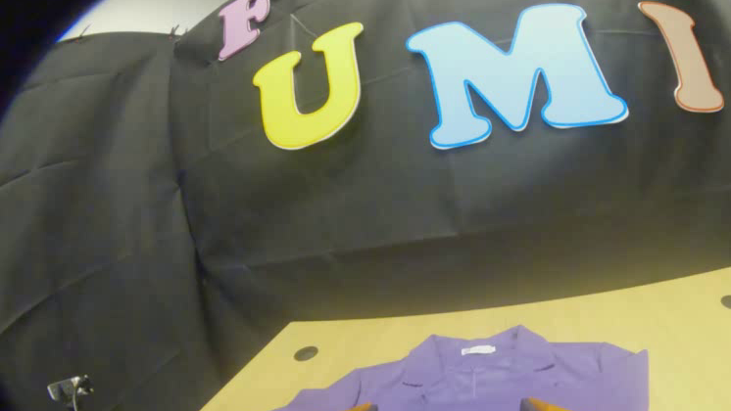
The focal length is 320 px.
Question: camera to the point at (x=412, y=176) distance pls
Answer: approx. 58.1cm

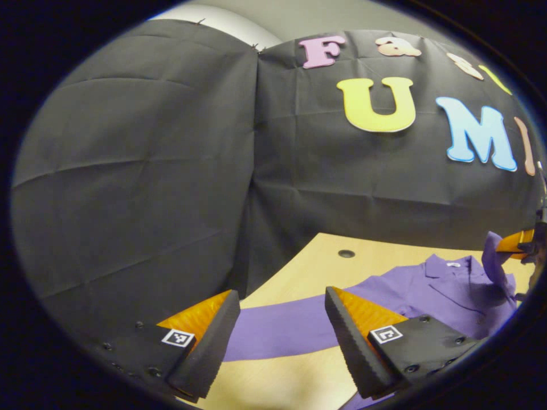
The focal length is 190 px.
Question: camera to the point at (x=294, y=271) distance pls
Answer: approx. 44.4cm

